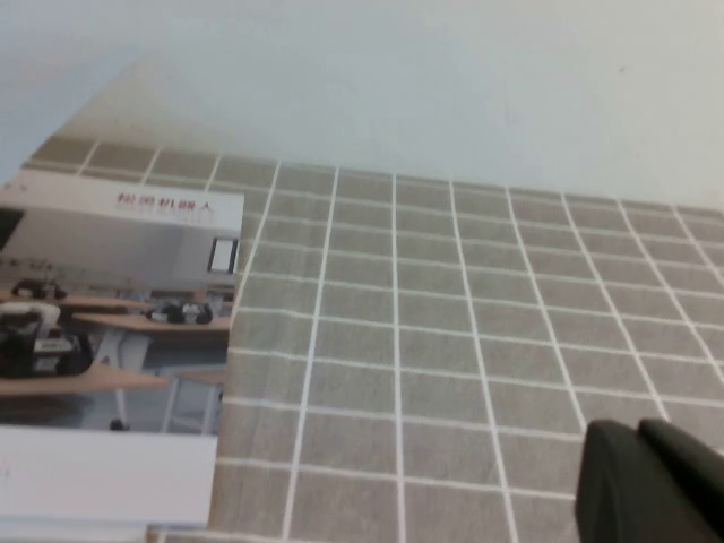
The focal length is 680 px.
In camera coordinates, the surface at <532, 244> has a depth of 20.2 in.
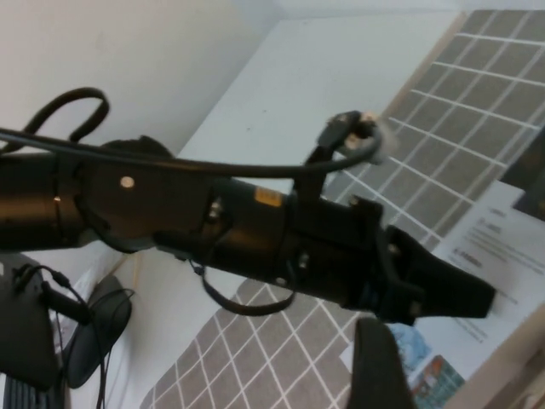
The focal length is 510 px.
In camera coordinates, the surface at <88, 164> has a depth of 11.5 in.
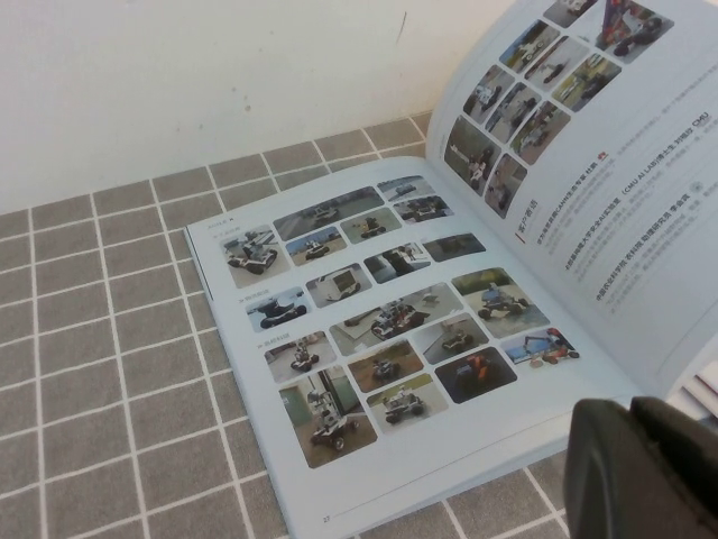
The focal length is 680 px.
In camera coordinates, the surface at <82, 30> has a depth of 19.3 in.
